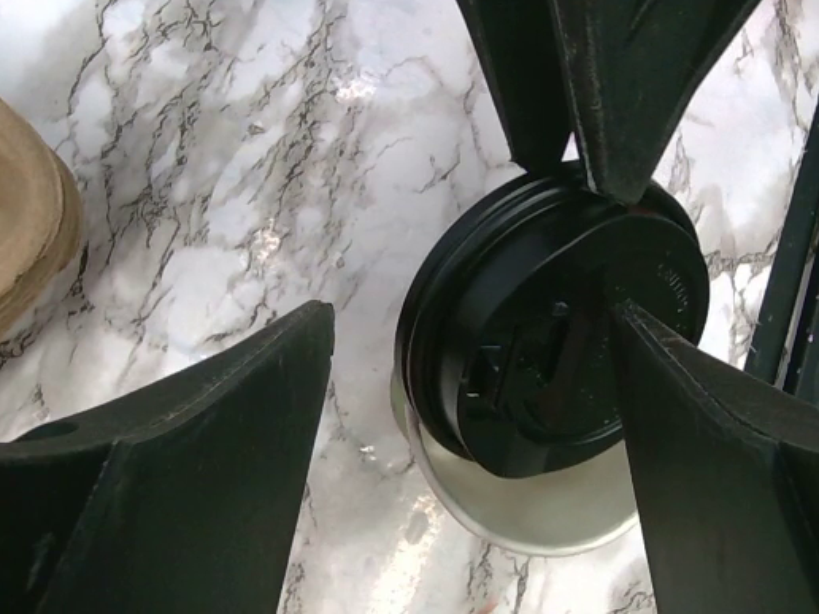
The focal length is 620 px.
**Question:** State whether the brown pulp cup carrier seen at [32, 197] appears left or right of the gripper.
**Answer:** Pretty sure it's left.

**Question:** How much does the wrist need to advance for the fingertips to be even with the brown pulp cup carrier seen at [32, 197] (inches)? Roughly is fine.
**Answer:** 2 in ahead.

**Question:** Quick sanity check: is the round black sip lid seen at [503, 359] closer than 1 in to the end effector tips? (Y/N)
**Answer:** Y

